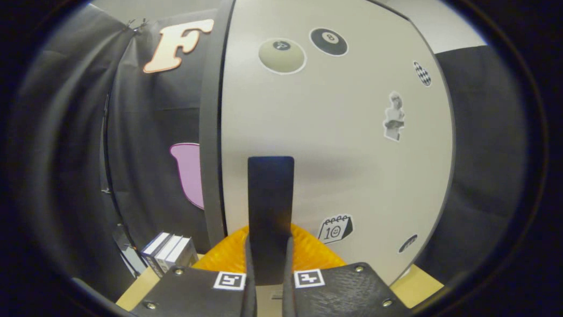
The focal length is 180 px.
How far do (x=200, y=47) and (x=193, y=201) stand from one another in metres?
0.650

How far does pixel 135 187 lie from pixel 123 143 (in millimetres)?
193

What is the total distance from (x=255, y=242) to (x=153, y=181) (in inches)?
22.87

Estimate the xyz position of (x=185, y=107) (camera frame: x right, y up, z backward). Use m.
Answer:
(-0.316, 0.194, -0.503)

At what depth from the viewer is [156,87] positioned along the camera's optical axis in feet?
1.540

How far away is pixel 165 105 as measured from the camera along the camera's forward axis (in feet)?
1.597

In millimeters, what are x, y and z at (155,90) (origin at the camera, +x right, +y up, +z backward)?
(-450, 284, -469)

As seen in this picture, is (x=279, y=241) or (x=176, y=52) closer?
(x=279, y=241)

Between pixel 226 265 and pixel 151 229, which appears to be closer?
pixel 226 265

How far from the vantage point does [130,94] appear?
1.445ft

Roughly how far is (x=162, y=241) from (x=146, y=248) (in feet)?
0.219

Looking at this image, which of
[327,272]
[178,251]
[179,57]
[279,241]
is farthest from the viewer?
[179,57]

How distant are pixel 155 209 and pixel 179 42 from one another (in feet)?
2.491

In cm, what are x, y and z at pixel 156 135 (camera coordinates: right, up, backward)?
(-42.7, 9.1, -49.0)

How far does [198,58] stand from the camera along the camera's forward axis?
48.9 centimetres

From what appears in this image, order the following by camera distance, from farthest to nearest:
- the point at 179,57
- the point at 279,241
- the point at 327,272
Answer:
the point at 179,57 > the point at 279,241 > the point at 327,272

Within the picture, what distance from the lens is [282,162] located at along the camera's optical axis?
11.6 centimetres

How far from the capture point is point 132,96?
443mm

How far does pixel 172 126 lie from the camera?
501 millimetres

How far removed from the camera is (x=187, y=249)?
16.02 inches

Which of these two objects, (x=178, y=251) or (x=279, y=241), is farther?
(x=178, y=251)

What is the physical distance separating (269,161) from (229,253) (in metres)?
0.075

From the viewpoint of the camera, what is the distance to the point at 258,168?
0.115m
